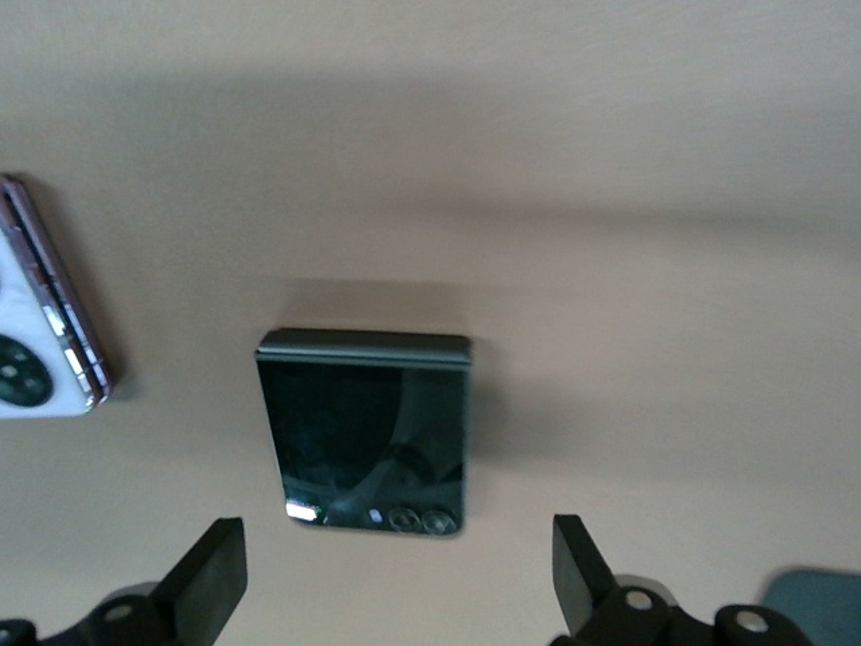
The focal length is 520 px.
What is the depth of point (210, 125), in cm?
14.8
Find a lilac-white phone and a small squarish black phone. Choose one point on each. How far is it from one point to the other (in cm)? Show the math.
Lilac-white phone: pixel (42, 338), depth ≈ 17.3 cm
Small squarish black phone: pixel (367, 431), depth ≈ 17.7 cm
Gap in the image plane ≈ 11.3 cm
Depth gap = 17.7 - 17.3 = 0.4 cm
Distance = √(gap in the image plane² + depth gap²) = √(11.3² + 0.4²) = 11.3 cm
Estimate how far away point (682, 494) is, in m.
0.196
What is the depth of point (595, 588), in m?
0.113
